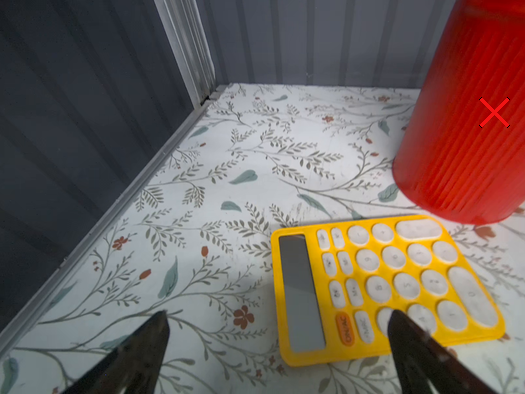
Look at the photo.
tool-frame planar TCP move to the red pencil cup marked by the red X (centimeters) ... right: 13.0, up: 7.1
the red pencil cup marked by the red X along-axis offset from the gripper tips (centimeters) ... 7.5
